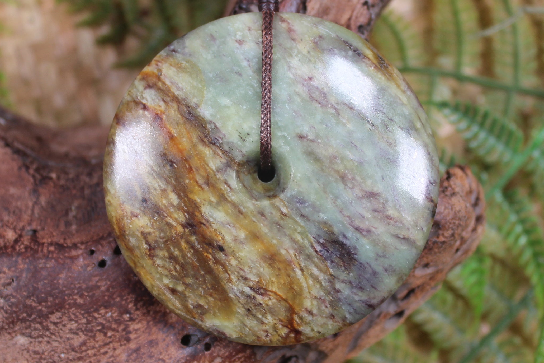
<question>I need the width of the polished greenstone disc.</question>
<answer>2.0 inches</answer>
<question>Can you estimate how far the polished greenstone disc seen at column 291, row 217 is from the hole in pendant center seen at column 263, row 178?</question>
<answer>0.3 inches</answer>
